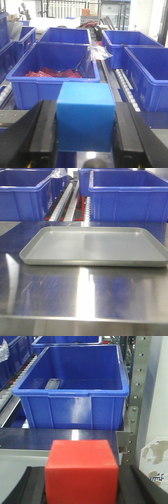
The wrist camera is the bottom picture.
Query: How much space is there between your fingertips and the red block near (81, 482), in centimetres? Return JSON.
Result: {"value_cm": 2.9}
